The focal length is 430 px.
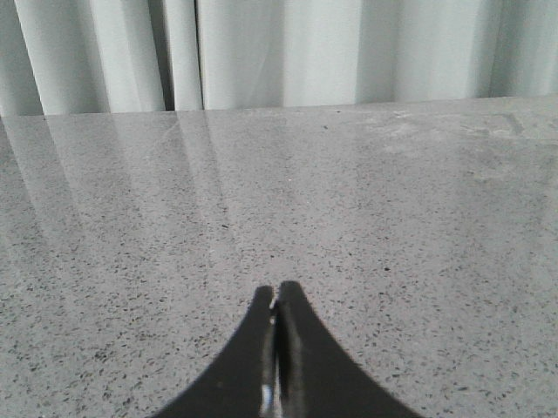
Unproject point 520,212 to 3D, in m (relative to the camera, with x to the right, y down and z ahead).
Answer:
(0.184, 0.010, 0.325)

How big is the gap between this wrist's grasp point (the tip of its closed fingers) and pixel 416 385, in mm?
109

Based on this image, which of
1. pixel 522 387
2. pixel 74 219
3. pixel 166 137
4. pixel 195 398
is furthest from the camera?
pixel 166 137

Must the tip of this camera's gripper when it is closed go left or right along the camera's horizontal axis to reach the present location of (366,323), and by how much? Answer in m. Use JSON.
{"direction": "right", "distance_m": 0.045}

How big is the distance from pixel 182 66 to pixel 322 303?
1.592 ft

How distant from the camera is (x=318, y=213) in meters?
0.341

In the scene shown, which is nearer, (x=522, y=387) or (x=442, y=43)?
(x=522, y=387)

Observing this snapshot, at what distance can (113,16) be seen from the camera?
601 millimetres

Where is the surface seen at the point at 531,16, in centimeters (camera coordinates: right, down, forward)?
(35.0, -25.1, 59.3)

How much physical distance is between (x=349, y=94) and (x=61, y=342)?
0.517m

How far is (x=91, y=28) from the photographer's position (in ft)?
2.078

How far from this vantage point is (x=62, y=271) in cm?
28.7

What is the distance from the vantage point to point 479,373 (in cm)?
19.6

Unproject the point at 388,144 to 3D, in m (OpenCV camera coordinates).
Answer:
(0.125, -0.060, 0.479)

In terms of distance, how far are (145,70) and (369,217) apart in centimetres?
45.2

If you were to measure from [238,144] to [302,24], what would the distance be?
21.8cm

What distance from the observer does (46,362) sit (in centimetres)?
21.5

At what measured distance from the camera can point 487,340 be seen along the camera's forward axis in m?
0.213

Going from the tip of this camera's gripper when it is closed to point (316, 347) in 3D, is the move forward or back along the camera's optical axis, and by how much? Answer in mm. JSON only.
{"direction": "back", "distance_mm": 36}

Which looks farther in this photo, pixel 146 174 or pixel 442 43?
pixel 442 43

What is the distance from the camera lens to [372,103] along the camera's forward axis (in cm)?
64.7

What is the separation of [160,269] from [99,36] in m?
0.477

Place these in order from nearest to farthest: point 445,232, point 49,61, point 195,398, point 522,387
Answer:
point 195,398 < point 522,387 < point 445,232 < point 49,61

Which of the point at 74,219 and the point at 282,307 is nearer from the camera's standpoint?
the point at 282,307

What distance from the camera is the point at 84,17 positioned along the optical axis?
0.632 metres

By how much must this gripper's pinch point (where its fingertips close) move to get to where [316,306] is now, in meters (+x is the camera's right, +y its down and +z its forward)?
(0.020, 0.029, 0.125)
